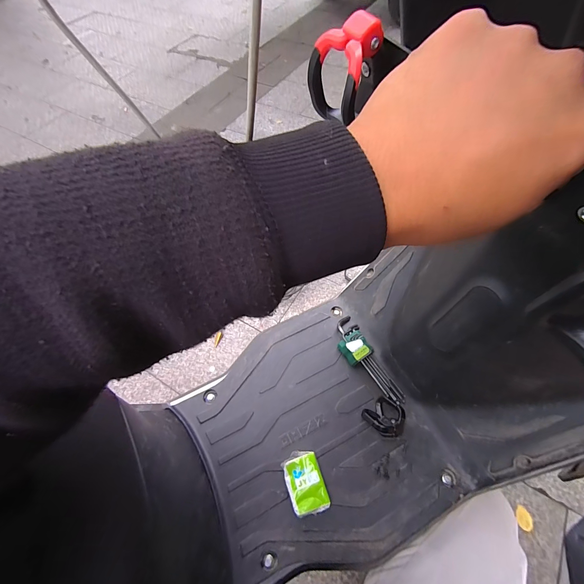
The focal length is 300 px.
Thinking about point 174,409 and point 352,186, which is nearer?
point 352,186

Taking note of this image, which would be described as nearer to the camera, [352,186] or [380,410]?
[352,186]

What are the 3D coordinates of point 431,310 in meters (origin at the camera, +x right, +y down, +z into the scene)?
(0.211, 0.028, 0.447)

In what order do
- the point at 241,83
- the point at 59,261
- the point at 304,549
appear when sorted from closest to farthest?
the point at 59,261
the point at 304,549
the point at 241,83

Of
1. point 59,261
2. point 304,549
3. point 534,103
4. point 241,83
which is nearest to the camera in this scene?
point 59,261

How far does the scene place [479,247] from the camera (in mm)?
353

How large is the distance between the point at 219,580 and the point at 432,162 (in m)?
0.55

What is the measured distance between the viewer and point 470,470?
479 millimetres

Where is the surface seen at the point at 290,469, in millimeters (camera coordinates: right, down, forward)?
(-3, 283, 470)

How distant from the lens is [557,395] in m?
0.41

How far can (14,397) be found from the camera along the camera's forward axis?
8.8 cm

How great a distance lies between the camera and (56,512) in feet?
0.54

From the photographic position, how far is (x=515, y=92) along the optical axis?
0.12m

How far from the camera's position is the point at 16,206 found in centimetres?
8.3

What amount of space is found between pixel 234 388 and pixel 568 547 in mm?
891

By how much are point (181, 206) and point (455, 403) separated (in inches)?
21.82

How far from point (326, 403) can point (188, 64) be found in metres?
2.40

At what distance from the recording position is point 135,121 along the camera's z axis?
1744mm

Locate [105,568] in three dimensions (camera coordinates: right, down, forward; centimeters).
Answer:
(-11.4, 16.9, 18.0)

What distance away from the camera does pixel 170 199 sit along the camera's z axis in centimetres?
9.7

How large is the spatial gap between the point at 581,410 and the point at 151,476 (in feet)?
1.75

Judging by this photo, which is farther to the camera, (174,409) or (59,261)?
(174,409)

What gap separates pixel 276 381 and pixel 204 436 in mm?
155
